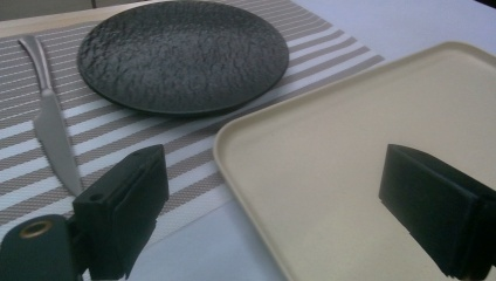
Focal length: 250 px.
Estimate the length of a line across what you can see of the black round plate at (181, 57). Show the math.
Real size: about 20.3 cm
Edges: (77, 58), (288, 58)
Size in the image = 288 - 77 = 211 px
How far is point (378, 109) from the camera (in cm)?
25.5
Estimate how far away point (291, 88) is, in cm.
26.5
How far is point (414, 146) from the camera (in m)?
0.229
